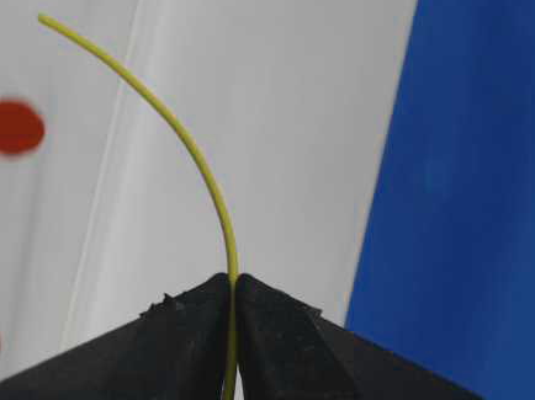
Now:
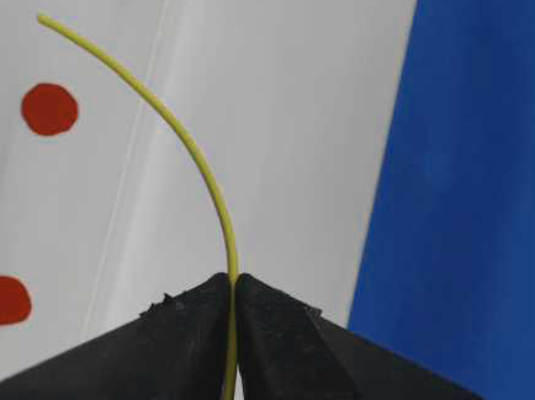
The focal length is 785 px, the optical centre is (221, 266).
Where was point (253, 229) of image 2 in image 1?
[244, 245]
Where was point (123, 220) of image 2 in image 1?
[102, 240]
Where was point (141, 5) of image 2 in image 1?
[112, 6]
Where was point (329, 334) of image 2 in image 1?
on the gripper
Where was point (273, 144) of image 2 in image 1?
[265, 151]
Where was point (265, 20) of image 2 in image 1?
[256, 10]
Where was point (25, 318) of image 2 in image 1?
out of view
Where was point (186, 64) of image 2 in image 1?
[168, 64]
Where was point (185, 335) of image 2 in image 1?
on the gripper
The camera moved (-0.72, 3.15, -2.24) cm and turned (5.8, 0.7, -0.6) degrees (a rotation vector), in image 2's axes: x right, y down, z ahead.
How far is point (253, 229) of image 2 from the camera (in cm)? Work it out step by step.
Same point in image 1: (244, 245)
Lens distortion: small
Corrected for the turn = (244, 245) rotated by (-5.8, -0.7, 0.6) degrees = (234, 325)
Disparity in y = 325 − 229 = 96 px
Pixels from centre = 325 − 266 = 59 px
Depth = (focal length × move down − pixels from centre × move ahead) / disparity = (785 × 3.15 − 59 × (-2.24)) / 96 = (2472.75 − (-132.16)) / 96 = 2604.91 / 96 = 27.1 cm
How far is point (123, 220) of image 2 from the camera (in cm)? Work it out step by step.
Same point in image 1: (102, 240)
Lens distortion: small
Corrected for the turn = (102, 240) rotated by (-5.8, -0.7, 0.6) degrees = (92, 318)
Disparity in y = 318 − 220 = 98 px
Pixels from centre = 318 − 266 = 52 px
Depth = (focal length × move down − pixels from centre × move ahead) / disparity = (785 × 3.15 − 52 × (-2.24)) / 98 = (2472.75 − (-116.48)) / 98 = 2589.23 / 98 = 26.4 cm
